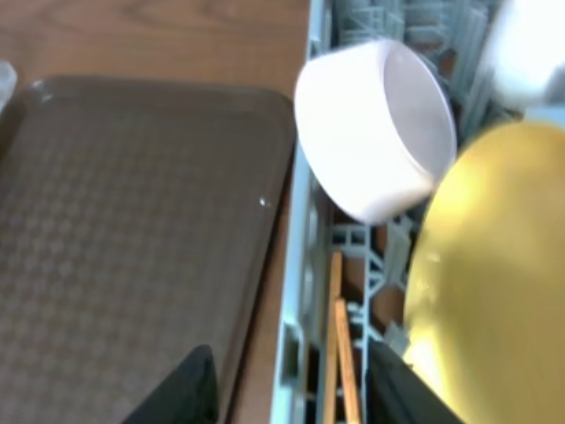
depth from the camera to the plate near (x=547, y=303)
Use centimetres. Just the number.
19
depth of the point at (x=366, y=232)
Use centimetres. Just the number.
32
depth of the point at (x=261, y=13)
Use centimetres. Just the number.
46
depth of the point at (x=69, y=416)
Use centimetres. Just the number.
32
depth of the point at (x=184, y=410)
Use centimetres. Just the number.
7
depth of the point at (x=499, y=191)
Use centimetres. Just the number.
22
